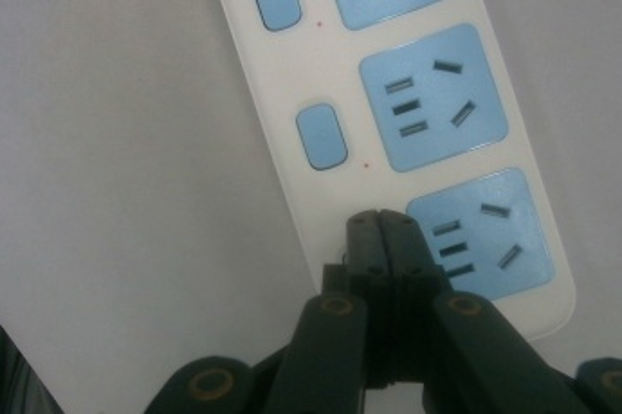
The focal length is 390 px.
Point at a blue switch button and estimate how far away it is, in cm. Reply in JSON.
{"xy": [321, 137], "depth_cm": 11.1}
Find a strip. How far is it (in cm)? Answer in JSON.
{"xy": [321, 206], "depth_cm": 11.3}
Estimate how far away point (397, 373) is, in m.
0.080
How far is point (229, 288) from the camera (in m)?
0.143
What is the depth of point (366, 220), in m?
0.108
